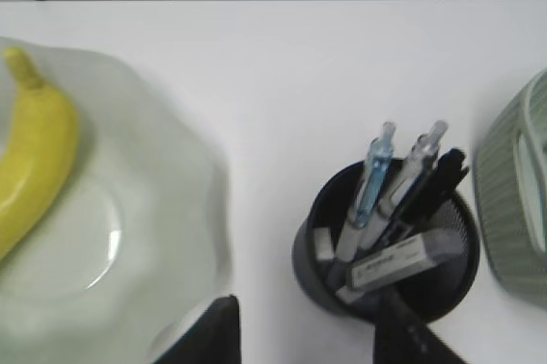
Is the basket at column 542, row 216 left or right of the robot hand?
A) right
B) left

A)

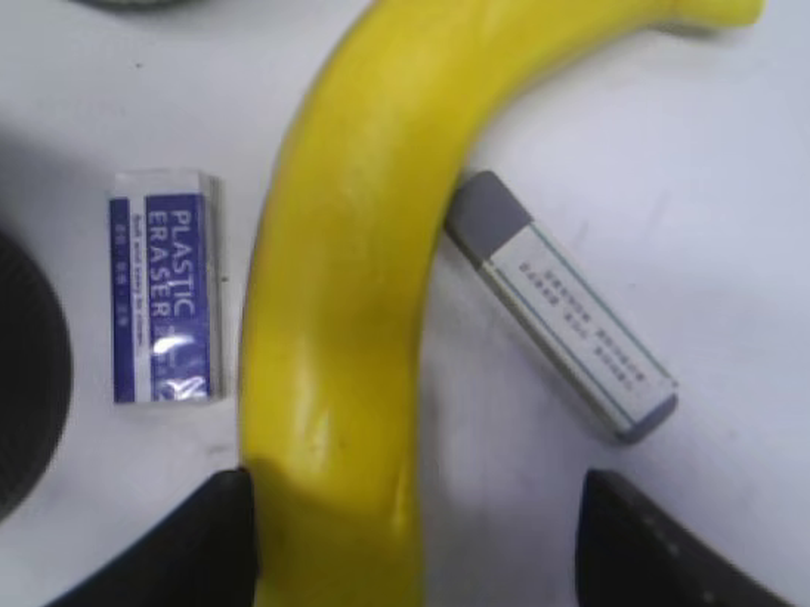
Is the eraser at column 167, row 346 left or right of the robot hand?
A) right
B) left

B)

